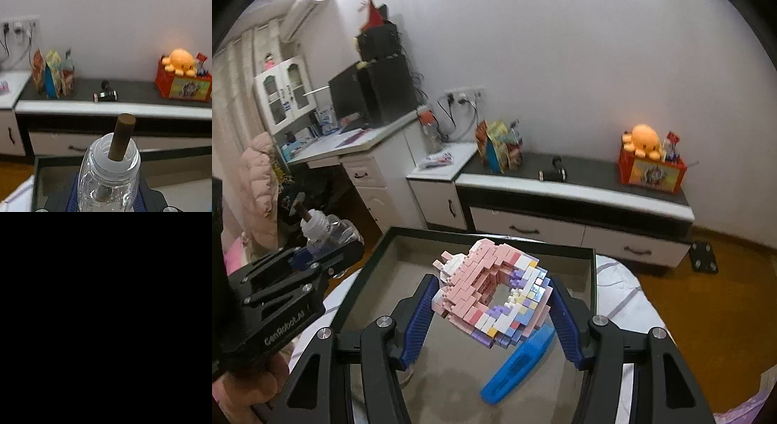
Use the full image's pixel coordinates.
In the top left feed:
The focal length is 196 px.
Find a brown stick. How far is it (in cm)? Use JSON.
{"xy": [121, 137], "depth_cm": 7.4}
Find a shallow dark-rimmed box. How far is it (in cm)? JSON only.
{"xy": [184, 153], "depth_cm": 25.9}
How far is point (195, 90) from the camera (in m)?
1.052
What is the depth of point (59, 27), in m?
0.998
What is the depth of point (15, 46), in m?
1.031
